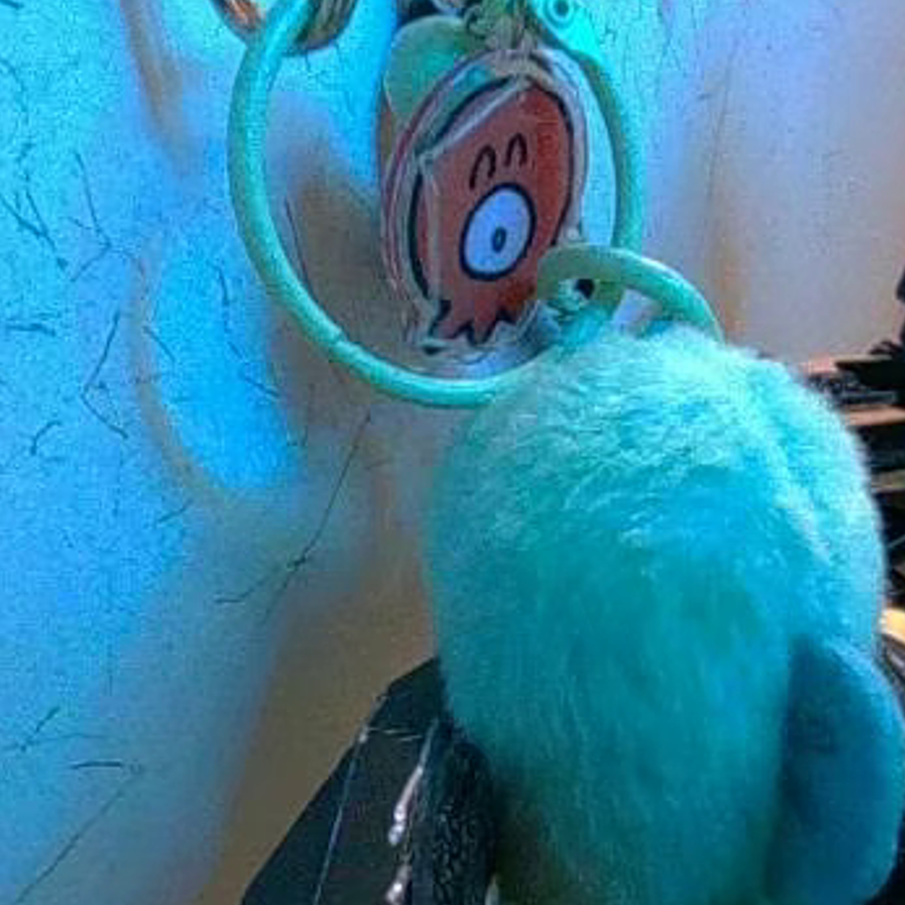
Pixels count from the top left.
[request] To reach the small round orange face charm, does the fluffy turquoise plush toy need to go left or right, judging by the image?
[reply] left
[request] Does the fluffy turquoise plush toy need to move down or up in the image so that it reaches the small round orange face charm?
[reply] up
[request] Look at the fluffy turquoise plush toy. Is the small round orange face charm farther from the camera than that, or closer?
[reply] farther
